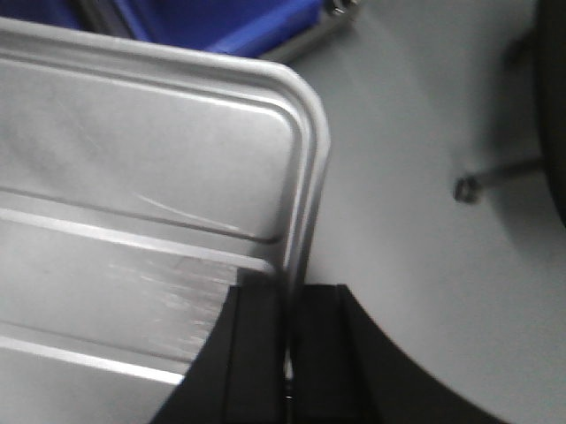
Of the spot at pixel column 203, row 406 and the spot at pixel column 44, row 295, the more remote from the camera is the spot at pixel column 44, row 295.
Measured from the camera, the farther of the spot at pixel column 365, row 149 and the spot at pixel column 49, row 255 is the spot at pixel column 365, row 149.
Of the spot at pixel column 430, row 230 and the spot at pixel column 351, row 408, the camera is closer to the spot at pixel column 351, row 408.
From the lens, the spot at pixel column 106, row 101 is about 122 millimetres away.
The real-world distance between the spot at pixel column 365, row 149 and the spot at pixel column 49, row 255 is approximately 952 millimetres.
